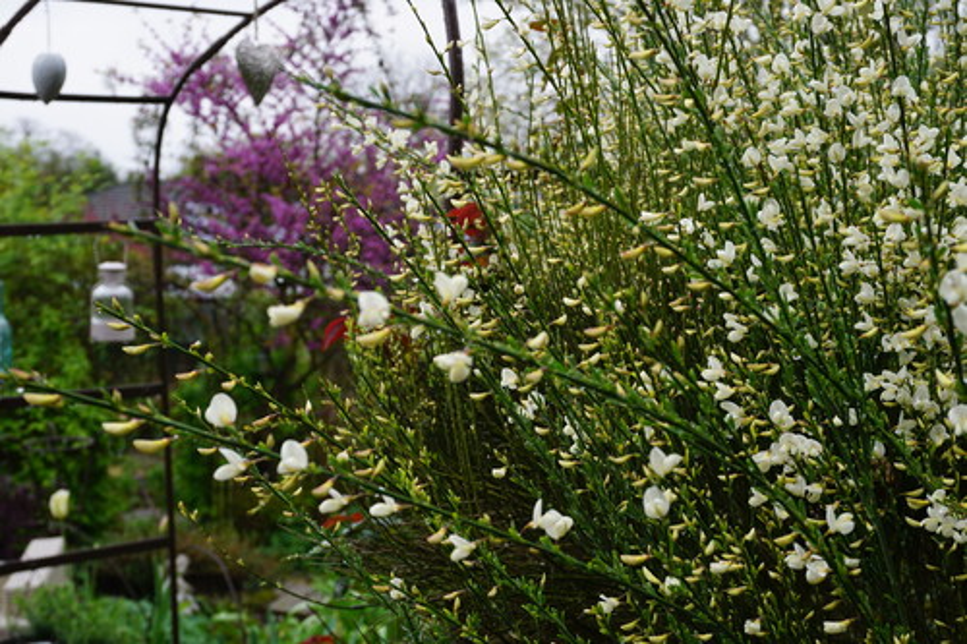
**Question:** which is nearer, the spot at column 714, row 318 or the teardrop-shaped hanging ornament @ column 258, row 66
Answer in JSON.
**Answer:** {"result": "spot at column 714, row 318"}

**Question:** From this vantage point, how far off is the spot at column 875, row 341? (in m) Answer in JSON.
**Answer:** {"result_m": 1.79}

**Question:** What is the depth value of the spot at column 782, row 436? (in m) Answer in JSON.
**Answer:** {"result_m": 1.65}

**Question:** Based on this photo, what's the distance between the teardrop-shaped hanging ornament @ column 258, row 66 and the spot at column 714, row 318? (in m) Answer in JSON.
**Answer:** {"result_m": 1.02}

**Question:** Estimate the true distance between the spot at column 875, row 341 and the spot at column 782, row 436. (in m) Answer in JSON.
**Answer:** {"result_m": 0.21}

